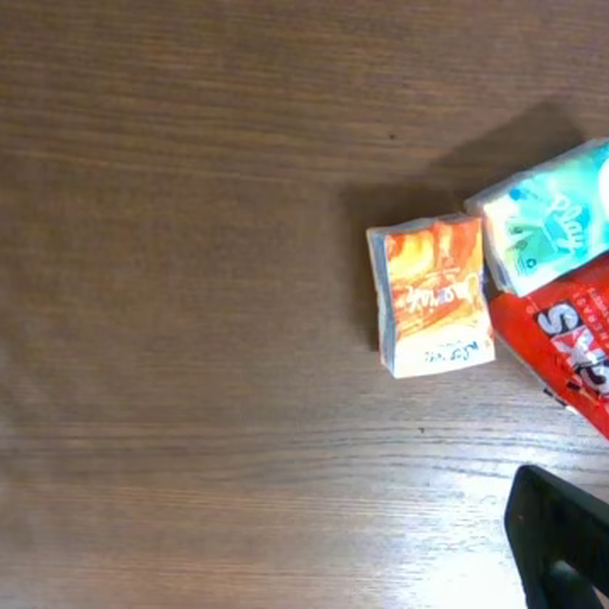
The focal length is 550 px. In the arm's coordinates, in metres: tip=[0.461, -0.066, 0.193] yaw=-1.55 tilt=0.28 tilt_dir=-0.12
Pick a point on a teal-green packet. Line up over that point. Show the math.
Teal-green packet: pixel (565, 210)
Where the gripper would land: (225, 300)
Error right in the image ~ 0.162 m
Error up in the image ~ 0.049 m
Image right, in the arm's axes = (cos(yaw), sin(yaw)) = (cos(-1.55), sin(-1.55)) = (0.021, -1.000)
Image up, in the arm's axes = (-sin(yaw), cos(yaw)) = (1.000, 0.021)
Move = error right * image right + error up * image up = 0.162 * (0.021, -1.000) + 0.049 * (1.000, 0.021) = (0.052, -0.161) m
Goal = tip + move = (0.461, -0.066) + (0.052, -0.161) = (0.513, -0.227) m
Length of the move = sqrt(0.052**2 + (-0.161)**2) = 0.169 m
Already lined up (within 0.02 m)? 0.169 >= 0.02, so no
